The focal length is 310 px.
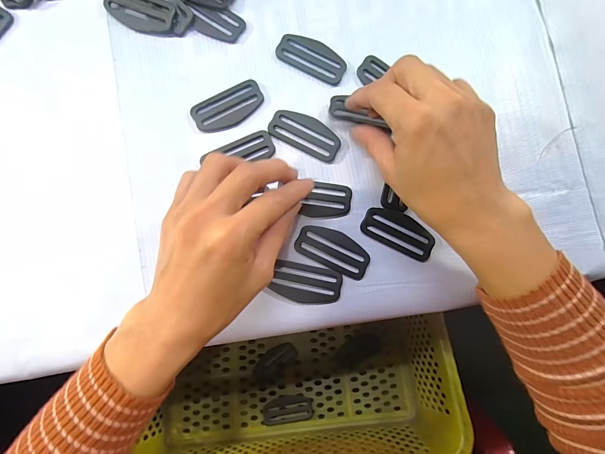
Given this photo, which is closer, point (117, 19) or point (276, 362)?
point (117, 19)

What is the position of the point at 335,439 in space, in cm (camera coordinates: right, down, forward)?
(3.7, 23.8, 34.7)

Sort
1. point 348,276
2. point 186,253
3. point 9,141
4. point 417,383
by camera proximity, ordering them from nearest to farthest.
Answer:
1. point 186,253
2. point 348,276
3. point 9,141
4. point 417,383

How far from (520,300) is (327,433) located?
0.287 metres

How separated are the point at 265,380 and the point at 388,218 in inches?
10.67

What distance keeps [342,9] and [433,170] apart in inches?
7.18

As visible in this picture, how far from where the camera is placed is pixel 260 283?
0.193m

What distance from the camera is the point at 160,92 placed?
25.5 centimetres

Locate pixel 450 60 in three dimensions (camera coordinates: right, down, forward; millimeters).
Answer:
(127, -143, 267)

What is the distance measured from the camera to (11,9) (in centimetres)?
25.8

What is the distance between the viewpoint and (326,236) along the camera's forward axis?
24.7 cm

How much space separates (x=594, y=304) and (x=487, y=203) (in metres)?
0.088

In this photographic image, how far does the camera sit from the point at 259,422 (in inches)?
14.67

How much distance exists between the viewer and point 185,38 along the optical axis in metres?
0.260

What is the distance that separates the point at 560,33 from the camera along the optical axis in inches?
10.50

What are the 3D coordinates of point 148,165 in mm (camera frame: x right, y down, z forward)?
(-122, -49, 246)

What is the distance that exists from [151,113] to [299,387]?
34.4 cm

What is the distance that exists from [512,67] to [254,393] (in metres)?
0.436

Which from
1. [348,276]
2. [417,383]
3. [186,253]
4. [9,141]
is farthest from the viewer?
[417,383]

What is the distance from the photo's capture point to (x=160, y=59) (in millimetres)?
258

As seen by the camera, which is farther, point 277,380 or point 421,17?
point 277,380

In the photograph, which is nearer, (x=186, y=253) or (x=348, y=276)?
(x=186, y=253)

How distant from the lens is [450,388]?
12.29 inches
